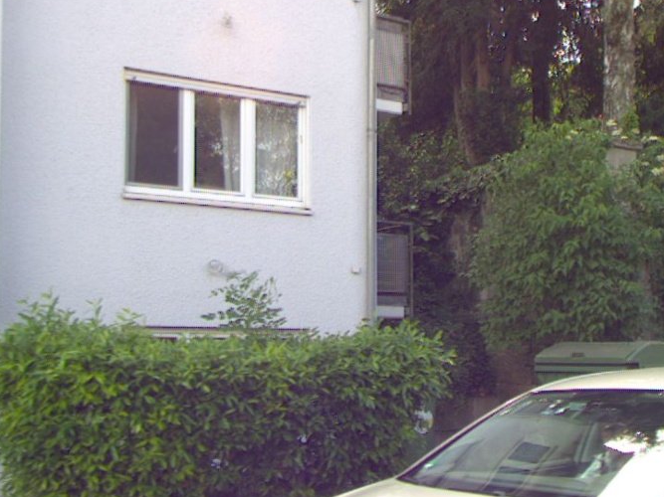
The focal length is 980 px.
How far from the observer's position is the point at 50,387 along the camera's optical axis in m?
6.88

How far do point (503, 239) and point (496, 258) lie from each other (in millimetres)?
319

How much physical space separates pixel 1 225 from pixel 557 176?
20.4ft

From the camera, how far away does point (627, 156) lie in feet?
37.1

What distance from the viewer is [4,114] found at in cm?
930

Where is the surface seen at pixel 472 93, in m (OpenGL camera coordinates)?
(2.37, 2.52, -16.95)

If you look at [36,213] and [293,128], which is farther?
[293,128]

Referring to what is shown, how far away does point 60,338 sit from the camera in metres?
7.09

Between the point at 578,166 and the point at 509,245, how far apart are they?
1180 mm

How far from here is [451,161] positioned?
1507cm

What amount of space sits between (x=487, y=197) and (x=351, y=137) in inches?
148

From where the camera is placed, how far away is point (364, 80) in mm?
11442

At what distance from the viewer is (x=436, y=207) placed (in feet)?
50.7

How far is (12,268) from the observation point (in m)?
9.23

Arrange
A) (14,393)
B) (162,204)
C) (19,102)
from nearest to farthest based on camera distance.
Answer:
(14,393), (19,102), (162,204)

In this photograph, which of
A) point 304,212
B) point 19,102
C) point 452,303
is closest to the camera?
point 19,102

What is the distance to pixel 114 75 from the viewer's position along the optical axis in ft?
32.5

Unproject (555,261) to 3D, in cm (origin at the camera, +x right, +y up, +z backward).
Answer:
(250, -15, -1114)

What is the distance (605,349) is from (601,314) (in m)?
1.21

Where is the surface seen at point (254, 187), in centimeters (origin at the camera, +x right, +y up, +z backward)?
(-86, 64, -1084)

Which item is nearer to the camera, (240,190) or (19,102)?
(19,102)

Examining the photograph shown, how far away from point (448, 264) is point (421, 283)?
50 cm

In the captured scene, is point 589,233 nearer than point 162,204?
No
